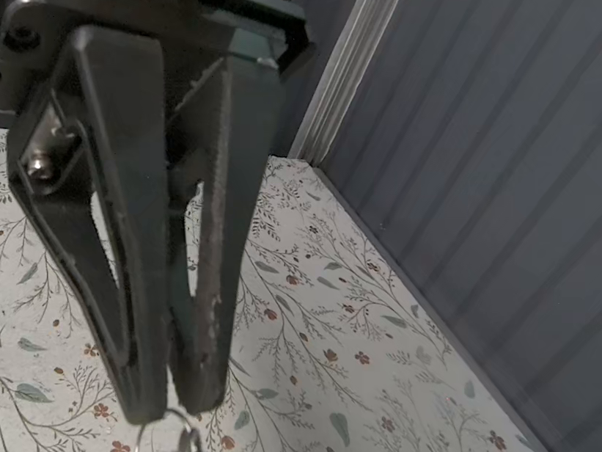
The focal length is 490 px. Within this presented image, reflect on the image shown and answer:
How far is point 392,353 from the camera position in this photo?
61.3 cm

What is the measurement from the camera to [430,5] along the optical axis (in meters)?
0.77

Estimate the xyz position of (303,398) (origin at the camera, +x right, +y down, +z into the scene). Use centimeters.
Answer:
(-0.3, 15.5, 50.2)

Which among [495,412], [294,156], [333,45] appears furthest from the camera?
[294,156]

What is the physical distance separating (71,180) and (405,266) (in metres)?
0.70

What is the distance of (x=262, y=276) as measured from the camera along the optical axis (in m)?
0.61

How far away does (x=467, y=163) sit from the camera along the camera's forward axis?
0.72 metres

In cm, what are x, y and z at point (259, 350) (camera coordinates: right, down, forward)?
(-4.7, 12.0, 52.1)

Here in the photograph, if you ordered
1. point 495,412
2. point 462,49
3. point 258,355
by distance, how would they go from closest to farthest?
point 258,355 → point 495,412 → point 462,49

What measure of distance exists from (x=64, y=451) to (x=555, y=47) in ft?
2.09

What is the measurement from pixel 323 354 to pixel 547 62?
401 millimetres

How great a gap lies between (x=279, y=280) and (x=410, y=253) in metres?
0.25

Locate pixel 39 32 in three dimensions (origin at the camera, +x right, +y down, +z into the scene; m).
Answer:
(-0.057, -0.040, 0.097)

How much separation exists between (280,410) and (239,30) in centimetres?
40.3

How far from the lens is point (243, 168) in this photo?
0.12m

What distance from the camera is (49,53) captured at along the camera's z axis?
10.4 centimetres

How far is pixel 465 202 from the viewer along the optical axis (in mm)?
718

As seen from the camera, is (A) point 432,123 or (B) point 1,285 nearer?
(B) point 1,285

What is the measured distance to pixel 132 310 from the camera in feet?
0.36

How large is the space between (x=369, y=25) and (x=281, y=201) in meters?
0.30

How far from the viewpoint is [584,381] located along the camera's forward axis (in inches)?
23.80

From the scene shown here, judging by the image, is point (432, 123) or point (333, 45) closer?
point (432, 123)

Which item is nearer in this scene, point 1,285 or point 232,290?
point 232,290
